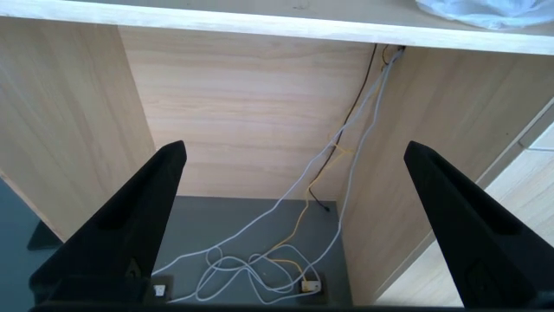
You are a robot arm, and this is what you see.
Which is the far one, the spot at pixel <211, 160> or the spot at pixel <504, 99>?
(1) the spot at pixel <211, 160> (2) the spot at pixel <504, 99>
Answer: 1
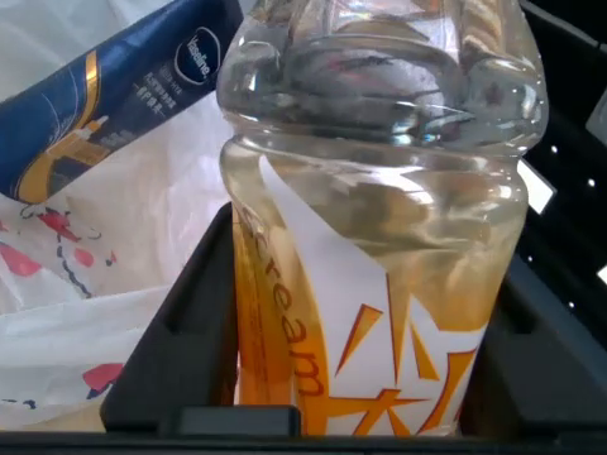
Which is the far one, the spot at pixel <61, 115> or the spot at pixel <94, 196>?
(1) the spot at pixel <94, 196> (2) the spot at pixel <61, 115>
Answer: 1
